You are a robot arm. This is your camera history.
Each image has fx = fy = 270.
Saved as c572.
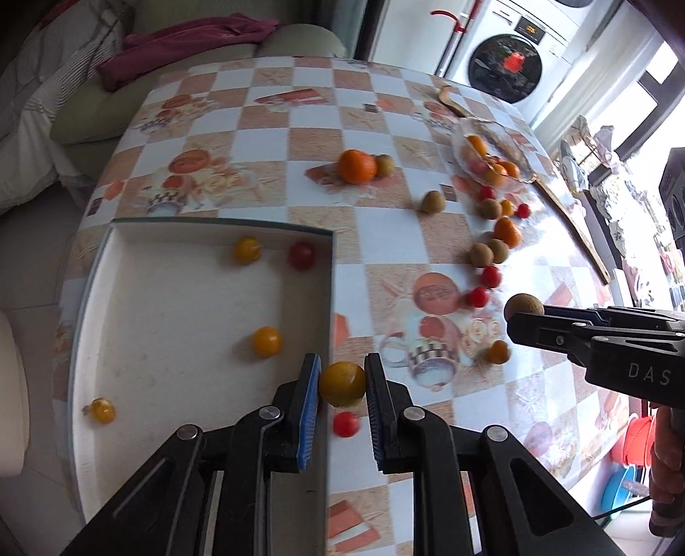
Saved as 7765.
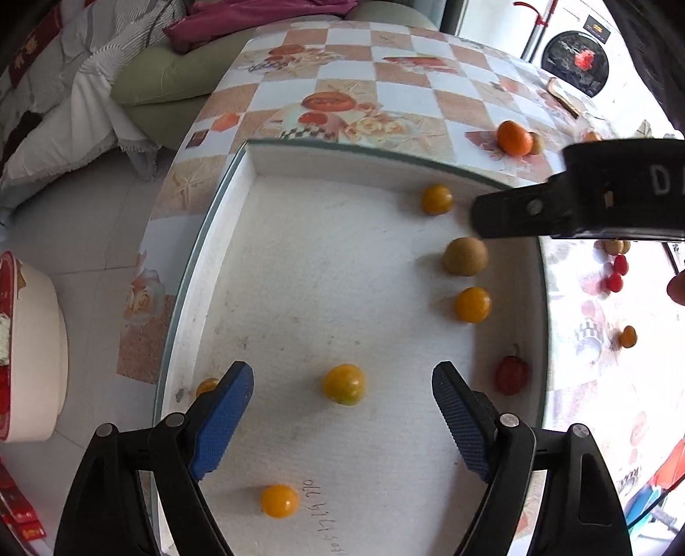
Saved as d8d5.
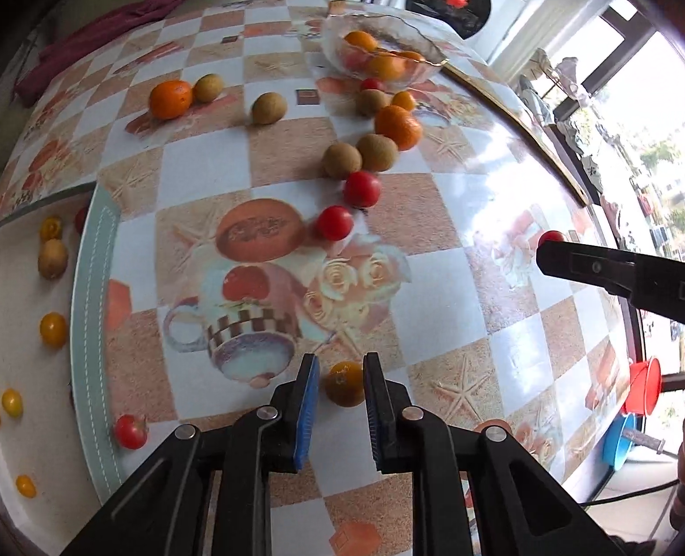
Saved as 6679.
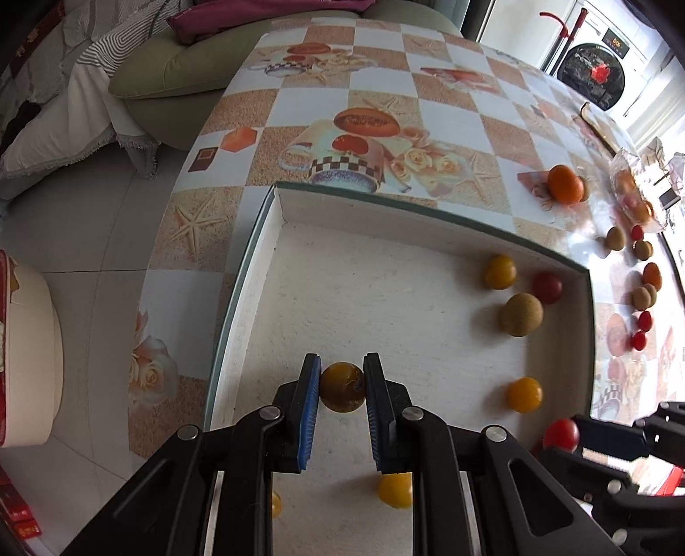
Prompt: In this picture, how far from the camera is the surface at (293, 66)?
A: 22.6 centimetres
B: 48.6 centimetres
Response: A: 22.6 centimetres

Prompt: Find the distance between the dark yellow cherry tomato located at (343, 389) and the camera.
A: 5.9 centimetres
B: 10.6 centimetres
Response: B: 10.6 centimetres

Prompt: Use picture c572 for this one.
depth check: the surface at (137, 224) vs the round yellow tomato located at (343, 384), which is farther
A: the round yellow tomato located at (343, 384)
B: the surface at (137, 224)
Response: B: the surface at (137, 224)

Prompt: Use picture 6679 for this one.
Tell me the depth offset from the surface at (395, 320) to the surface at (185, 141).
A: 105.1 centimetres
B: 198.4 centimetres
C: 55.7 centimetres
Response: C: 55.7 centimetres

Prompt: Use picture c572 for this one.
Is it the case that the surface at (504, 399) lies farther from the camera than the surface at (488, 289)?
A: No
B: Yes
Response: A: No

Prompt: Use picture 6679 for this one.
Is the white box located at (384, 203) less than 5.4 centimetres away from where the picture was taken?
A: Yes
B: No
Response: B: No

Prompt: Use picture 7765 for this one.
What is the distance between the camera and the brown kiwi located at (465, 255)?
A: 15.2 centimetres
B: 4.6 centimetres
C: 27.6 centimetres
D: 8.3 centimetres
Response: A: 15.2 centimetres

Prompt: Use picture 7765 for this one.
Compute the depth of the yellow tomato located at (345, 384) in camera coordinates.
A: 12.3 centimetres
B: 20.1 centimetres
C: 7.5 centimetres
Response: A: 12.3 centimetres

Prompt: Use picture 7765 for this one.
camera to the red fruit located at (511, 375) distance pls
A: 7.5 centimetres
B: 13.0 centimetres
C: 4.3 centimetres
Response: B: 13.0 centimetres

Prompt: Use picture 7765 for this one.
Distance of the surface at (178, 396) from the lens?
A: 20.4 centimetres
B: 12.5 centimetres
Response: B: 12.5 centimetres

